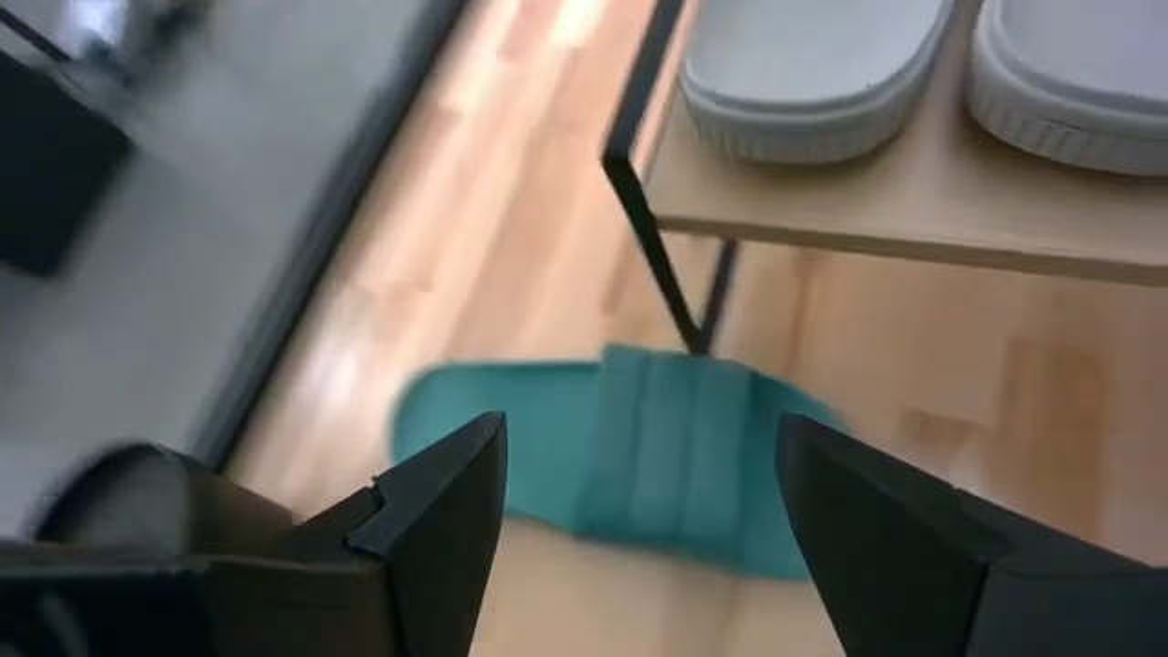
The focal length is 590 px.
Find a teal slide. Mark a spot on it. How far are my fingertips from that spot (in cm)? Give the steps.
Where the fingertips would meet: pixel (644, 437), depth: about 11.0 cm
Teal slide: pixel (643, 427), depth: about 28.4 cm
Ahead = object depth - fingertip depth = 28.4 - 11.0 = 17.4 cm
Right of the fingertips: about 1.6 cm
Down from the fingertips: about 2.6 cm
Total distance = sqrt(ahead^2 + right^2 + down^2) = sqrt(17.4^2 + 1.6^2 + 2.6^2) = 17.7 cm
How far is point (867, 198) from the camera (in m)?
0.196
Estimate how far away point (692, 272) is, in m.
0.378
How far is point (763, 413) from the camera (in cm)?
30.0
